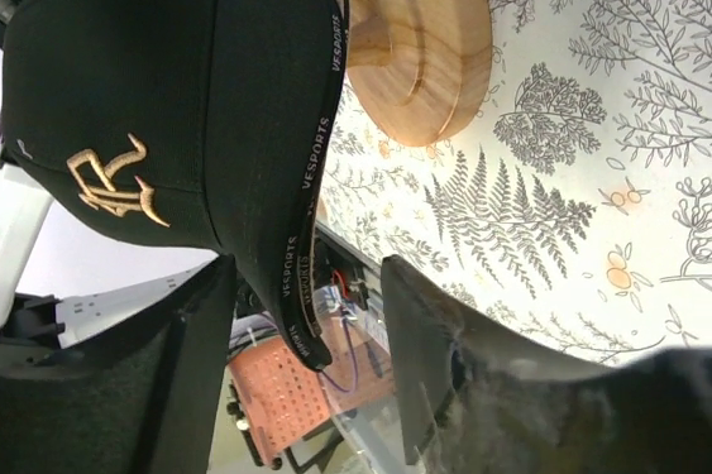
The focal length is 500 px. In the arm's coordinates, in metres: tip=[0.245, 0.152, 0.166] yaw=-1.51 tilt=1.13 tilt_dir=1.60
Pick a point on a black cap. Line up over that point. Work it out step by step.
Black cap: pixel (178, 42)
Where the gripper would land: (677, 110)
Gap right in the image: about -0.129 m
Gap up in the image: about 0.003 m
Image right, in the arm's axes = (cos(yaw), sin(yaw)) = (cos(-1.51), sin(-1.51)) = (0.061, -0.998)
Image up, in the arm's axes = (-sin(yaw), cos(yaw)) = (0.998, 0.061)
Move = gap right * image right + gap up * image up = -0.129 * (0.061, -0.998) + 0.003 * (0.998, 0.061) = (-0.005, 0.129) m
Goal = tip + move = (0.245, 0.152) + (-0.005, 0.129) = (0.240, 0.281) m
Length of the move = sqrt((-0.005)^2 + 0.129^2) = 0.129 m
Lined up before moving (within 0.02 m)? 0.129 >= 0.02, so no
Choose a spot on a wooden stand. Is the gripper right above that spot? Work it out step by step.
Wooden stand: pixel (421, 38)
Where the gripper would land: (677, 110)
Gap right in the image: about -0.129 m
Gap up in the image: about -0.030 m, after correcting for the viewing angle (in raw pixels, the point is above the landing spot)
Image right, in the arm's axes = (cos(yaw), sin(yaw)) = (cos(-1.51), sin(-1.51)) = (0.061, -0.998)
Image up, in the arm's axes = (-sin(yaw), cos(yaw)) = (0.998, 0.061)
Move = gap right * image right + gap up * image up = -0.129 * (0.061, -0.998) + (-0.030) * (0.998, 0.061) = (-0.038, 0.127) m
Goal = tip + move = (0.245, 0.152) + (-0.038, 0.127) = (0.207, 0.279) m
Length of the move = sqrt((-0.038)^2 + 0.127^2) = 0.133 m
Lined up (within 0.02 m)? 0.133 >= 0.02, so no
